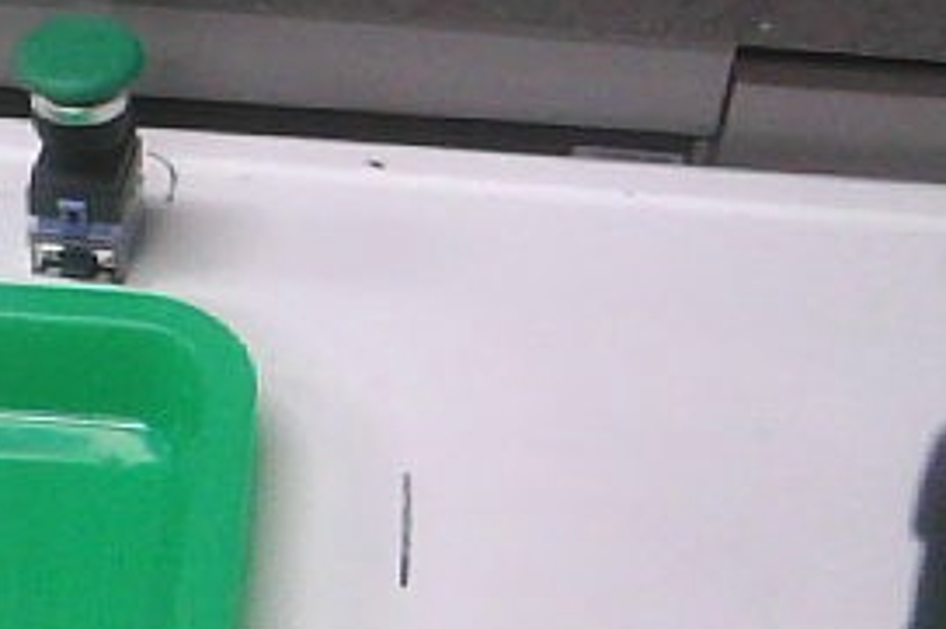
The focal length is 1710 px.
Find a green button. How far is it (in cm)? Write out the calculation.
Location: (74, 60)
Edges: (15, 60), (144, 60)
Span in the image = 144 - 15 = 129 px
Actual span ≈ 3.7 cm
Depth = focal length × actual span / span in the image = 1710 × 3.7 / 129 = 49.0 cm
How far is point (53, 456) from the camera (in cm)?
47.1
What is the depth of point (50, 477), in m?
0.465
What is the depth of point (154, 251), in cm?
54.0
